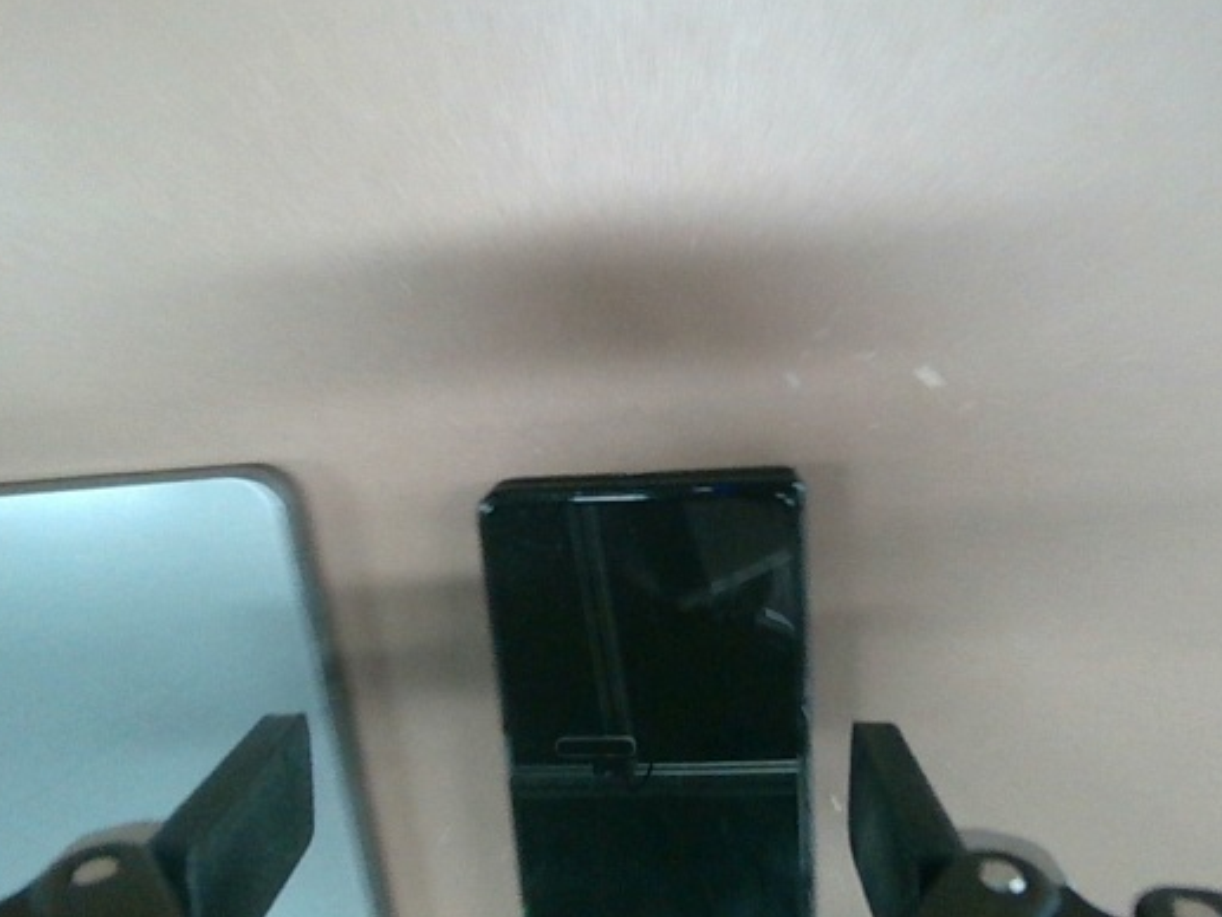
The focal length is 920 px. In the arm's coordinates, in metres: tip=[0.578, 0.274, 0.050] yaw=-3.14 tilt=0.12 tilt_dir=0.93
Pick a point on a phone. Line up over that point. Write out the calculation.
Phone: at (648, 618)
Going straight down, the gripper lands at: (612, 647)
Error right in the image: about 0.008 m
Error up in the image: about 0.007 m
Image right, in the arm's axes = (cos(yaw), sin(yaw)) = (cos(-3.14), sin(-3.14)) = (-1.000, -0.002)
Image up, in the arm's axes = (-sin(yaw), cos(yaw)) = (0.002, -1.000)
Move = error right * image right + error up * image up = 0.008 * (-1.000, -0.002) + 0.007 * (0.002, -1.000) = (-0.008, -0.007) m
New position = tip + move = (0.578, 0.274) + (-0.008, -0.007) = (0.570, 0.267) m
Length of the move = sqrt((-0.008)^2 + (-0.007)^2) = 0.011 m
Lined up already (within 0.02 m)? 0.011 < 0.02, so yes
